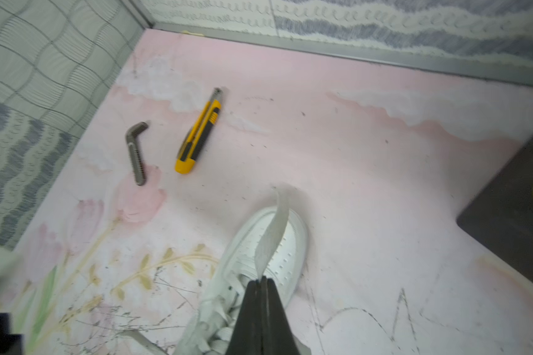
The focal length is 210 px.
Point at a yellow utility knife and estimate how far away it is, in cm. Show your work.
Position in the image: (194, 142)
Edges: (179, 172), (220, 89)
Size in the image = √((220 - 179)² + (172 - 89)²) = 93 px
Physical size ≈ 15.7 cm
Depth = focal length × physical size / size in the image = 210 × 15.7 / 93 = 35.5 cm
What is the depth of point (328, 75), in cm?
33.3
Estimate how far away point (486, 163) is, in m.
0.237
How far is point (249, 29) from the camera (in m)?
0.426
